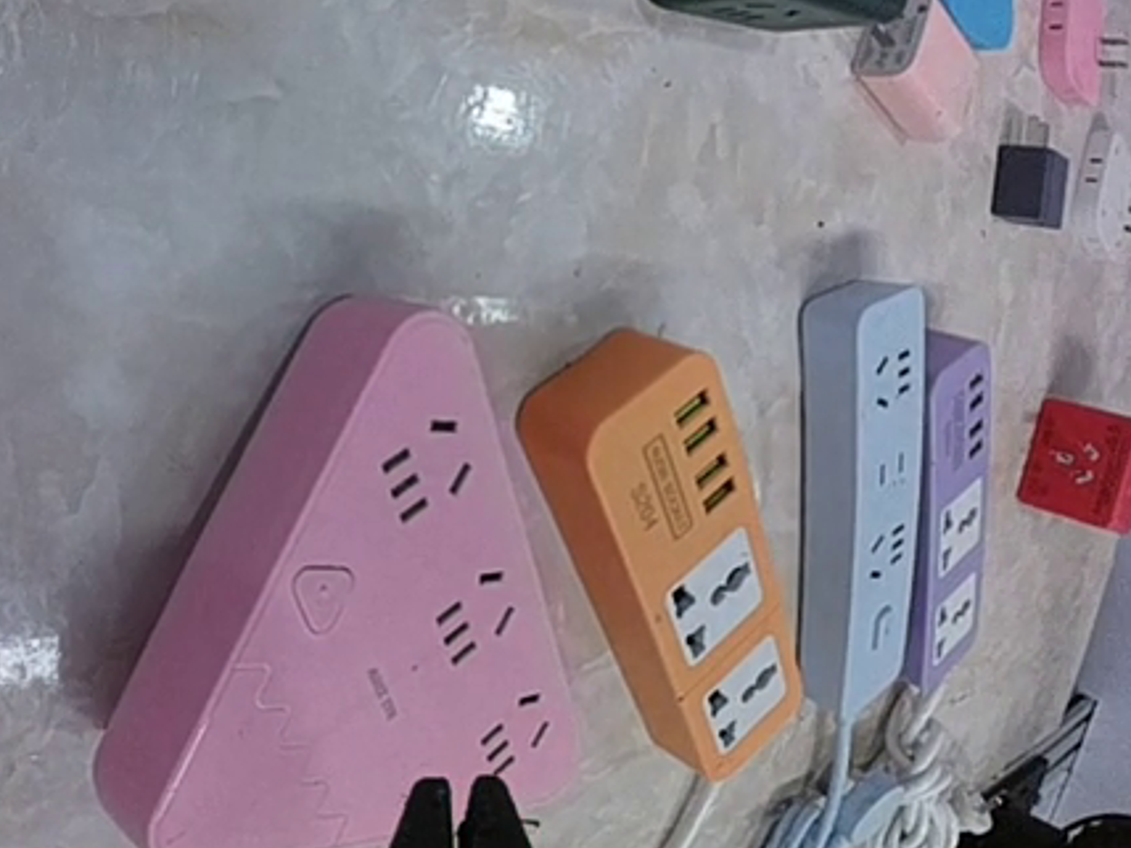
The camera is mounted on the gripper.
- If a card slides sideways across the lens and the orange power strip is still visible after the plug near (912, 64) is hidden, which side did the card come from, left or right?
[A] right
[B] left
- A
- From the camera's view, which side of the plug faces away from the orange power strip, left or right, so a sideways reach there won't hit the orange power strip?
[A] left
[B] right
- B
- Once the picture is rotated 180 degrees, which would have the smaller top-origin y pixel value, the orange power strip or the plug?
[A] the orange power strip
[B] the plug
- A
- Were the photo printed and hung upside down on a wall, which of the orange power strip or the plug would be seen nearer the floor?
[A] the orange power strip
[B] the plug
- B
